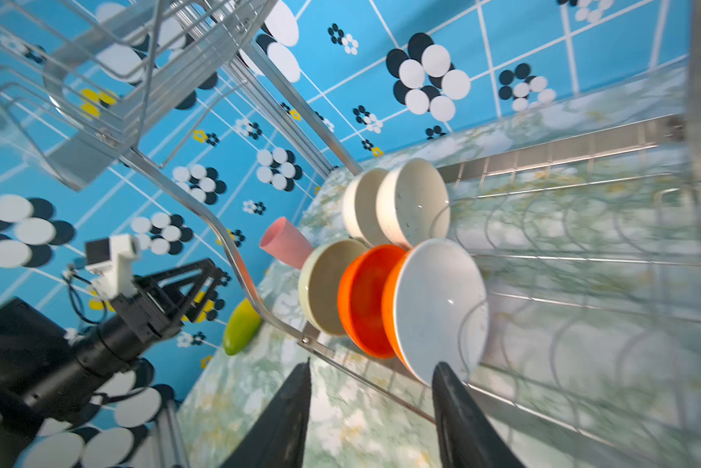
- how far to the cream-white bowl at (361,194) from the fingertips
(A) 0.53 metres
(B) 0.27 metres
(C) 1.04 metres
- B
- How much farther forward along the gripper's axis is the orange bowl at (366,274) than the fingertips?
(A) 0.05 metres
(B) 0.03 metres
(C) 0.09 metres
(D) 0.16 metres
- D
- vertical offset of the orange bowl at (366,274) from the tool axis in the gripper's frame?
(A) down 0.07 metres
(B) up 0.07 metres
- A
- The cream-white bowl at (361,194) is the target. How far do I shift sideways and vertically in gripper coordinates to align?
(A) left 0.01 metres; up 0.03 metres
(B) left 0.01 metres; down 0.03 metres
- B
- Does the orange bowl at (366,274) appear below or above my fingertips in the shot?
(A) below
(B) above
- B
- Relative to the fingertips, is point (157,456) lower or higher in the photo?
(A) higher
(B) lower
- B
